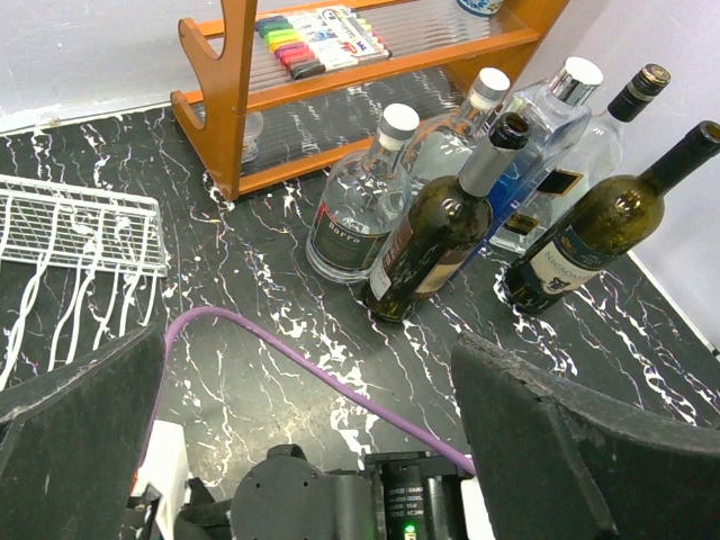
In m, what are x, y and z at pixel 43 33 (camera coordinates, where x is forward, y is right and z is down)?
(0.535, -0.372, -0.279)

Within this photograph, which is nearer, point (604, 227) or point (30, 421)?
point (30, 421)

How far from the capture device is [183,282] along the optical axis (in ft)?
1.800

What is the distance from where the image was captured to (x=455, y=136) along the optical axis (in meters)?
0.566

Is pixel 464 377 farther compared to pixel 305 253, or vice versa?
pixel 305 253

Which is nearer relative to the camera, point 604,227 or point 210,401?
point 210,401

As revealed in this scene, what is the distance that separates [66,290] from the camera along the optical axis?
1.652 ft

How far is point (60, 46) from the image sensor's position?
557 millimetres

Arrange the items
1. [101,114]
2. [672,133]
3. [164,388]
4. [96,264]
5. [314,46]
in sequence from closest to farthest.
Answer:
[164,388]
[96,264]
[314,46]
[101,114]
[672,133]

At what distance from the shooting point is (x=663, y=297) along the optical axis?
2.455 ft

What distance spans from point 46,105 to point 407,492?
641mm

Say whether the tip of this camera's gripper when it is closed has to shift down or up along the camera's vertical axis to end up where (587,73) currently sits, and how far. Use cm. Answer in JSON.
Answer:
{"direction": "up", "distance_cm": 17.4}

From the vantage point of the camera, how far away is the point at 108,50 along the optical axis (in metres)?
0.592

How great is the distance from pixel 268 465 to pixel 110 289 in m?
0.356

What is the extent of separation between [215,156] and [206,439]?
0.333 m

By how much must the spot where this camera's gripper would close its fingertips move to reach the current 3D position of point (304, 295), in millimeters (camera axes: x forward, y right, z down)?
(437, -51, 11)

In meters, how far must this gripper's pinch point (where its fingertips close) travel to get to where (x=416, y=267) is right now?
0.352

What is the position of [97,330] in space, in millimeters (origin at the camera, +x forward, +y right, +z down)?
(493, -281, 64)

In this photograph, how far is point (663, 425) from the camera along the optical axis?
80mm

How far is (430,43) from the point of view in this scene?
65.6cm

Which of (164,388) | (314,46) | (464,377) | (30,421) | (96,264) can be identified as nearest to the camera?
(30,421)

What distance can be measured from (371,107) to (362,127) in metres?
0.052

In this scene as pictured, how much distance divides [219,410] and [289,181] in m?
0.322

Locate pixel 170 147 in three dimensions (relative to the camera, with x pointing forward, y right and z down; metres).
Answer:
(0.640, -0.258, -0.166)

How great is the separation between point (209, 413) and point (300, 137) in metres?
0.417

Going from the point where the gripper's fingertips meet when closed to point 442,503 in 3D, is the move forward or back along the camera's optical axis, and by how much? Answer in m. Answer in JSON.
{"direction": "forward", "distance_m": 0.146}

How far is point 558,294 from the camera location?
0.620 m
